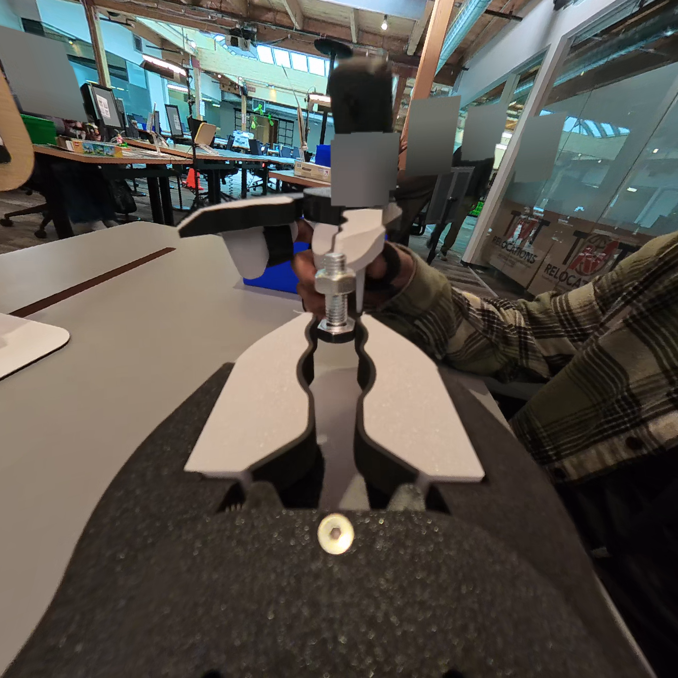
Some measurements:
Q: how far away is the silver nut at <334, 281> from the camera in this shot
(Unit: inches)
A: 4.4 in.
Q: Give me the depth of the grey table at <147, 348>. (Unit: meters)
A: 0.327 m.
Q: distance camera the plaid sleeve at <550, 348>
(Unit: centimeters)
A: 36.3 cm.
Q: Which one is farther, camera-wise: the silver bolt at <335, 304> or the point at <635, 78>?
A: The point at <635, 78>.
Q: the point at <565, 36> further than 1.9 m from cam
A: Yes.
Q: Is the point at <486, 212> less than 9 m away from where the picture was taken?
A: Yes.
